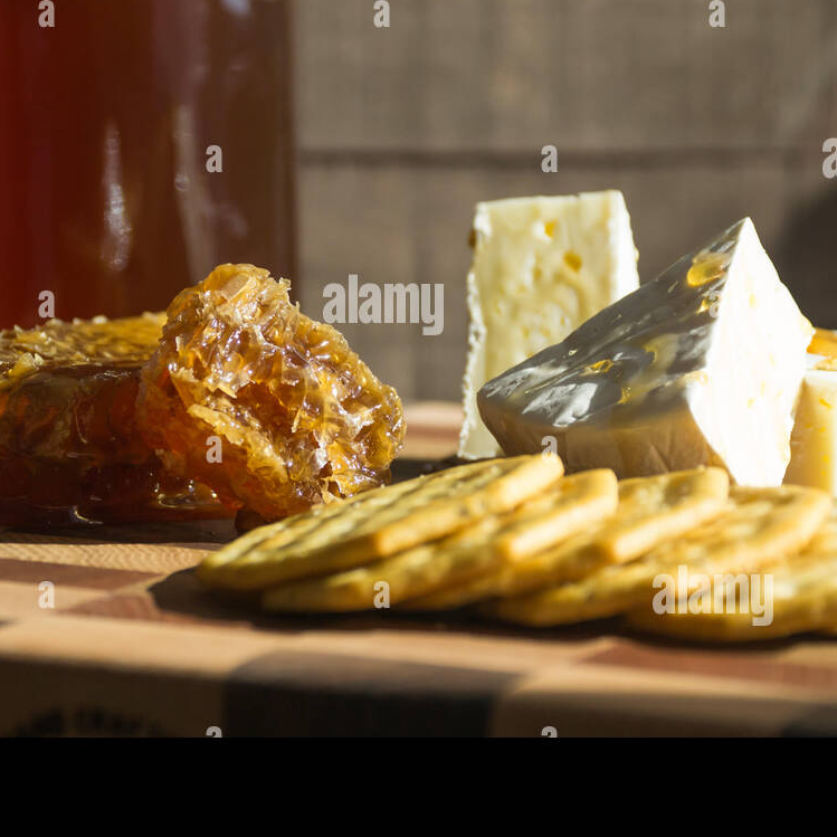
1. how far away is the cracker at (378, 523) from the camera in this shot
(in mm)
370mm from the camera.
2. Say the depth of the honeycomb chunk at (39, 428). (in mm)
Looks like 425mm.
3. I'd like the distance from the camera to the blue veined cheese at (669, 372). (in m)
That's 0.410m.
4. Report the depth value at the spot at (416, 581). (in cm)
35.6cm from the camera.
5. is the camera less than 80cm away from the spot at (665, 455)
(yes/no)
yes
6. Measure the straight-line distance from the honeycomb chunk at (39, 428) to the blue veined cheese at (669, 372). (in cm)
My estimate is 11.2cm.
